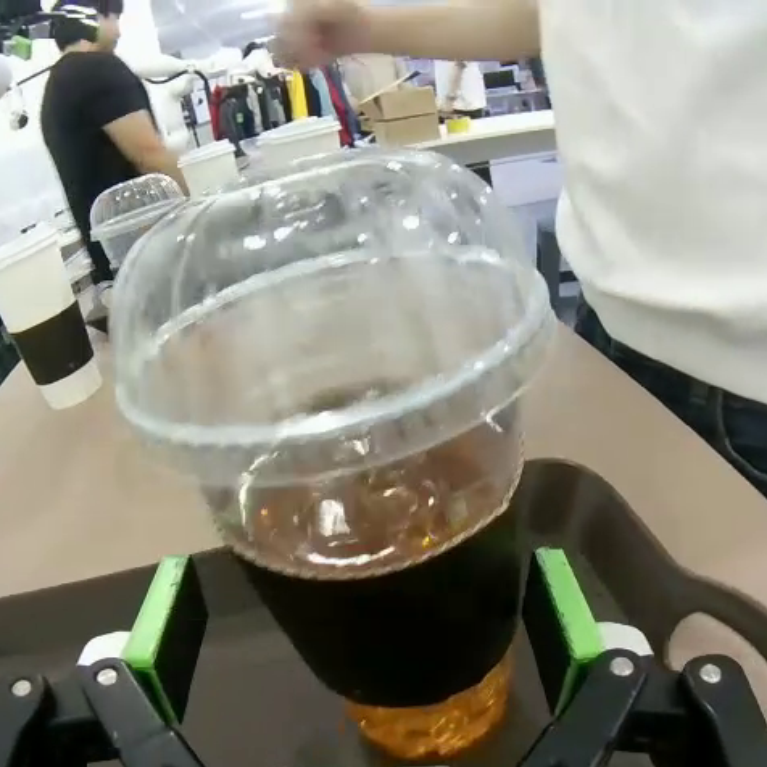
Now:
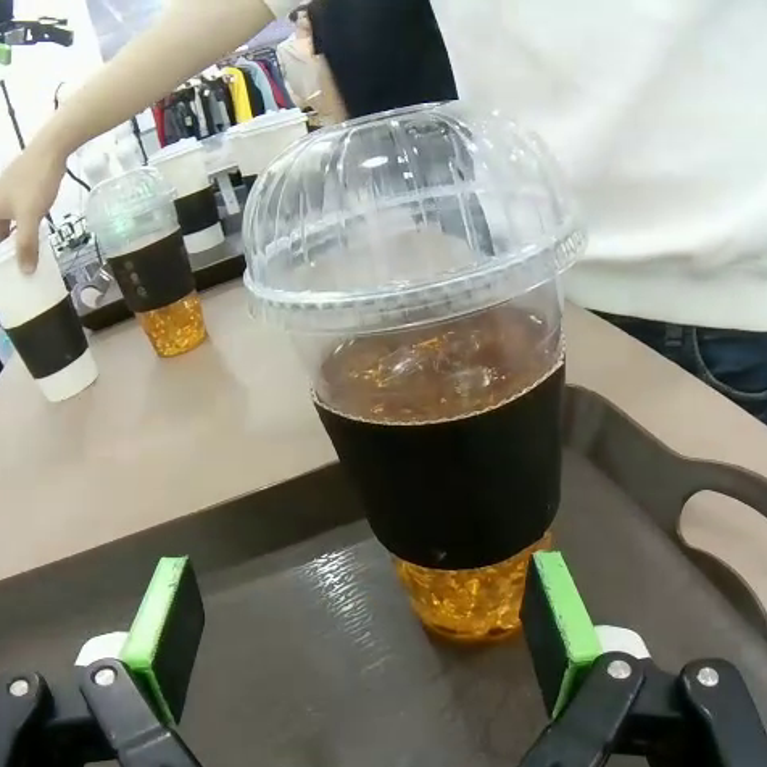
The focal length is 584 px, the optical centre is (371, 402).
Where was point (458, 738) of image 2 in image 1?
out of view
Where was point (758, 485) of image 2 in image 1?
[762, 622]
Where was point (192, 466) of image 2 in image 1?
[169, 502]
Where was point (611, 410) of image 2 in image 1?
[612, 499]
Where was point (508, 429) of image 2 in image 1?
[426, 587]
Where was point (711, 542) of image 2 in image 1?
hidden
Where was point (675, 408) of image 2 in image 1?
[691, 494]
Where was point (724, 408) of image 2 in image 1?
[746, 498]
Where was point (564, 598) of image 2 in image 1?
on the gripper
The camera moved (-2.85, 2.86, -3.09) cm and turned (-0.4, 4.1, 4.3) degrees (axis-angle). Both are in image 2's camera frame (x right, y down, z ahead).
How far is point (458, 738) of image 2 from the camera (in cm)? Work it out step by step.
In image 1: out of view, so can't triangulate
Depth by eye ≈ 17.6 cm
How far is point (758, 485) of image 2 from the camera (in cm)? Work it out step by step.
In image 1: (762, 622)
Lens distortion: too large to triangulate
Depth by eye ≈ 18.9 cm
